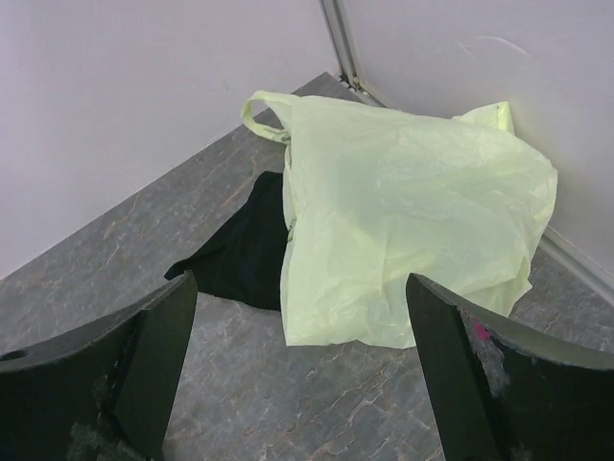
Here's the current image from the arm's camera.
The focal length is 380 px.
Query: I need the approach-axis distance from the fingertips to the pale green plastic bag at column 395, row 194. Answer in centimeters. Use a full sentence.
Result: The gripper's remaining advance to be level with the pale green plastic bag at column 395, row 194 is 19 centimeters.
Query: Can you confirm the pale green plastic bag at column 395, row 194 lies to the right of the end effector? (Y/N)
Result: Y
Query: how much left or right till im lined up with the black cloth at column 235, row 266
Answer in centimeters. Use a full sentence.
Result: The TCP must translate sideways to align with the black cloth at column 235, row 266, by 9 centimeters to the left.
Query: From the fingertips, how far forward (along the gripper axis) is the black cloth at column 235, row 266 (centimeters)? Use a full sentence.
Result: Along where the gripper points, the separation between its tips and the black cloth at column 235, row 266 is 20 centimeters.
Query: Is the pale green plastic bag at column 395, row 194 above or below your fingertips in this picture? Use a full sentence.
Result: The pale green plastic bag at column 395, row 194 appears above the fingertips in the picture.
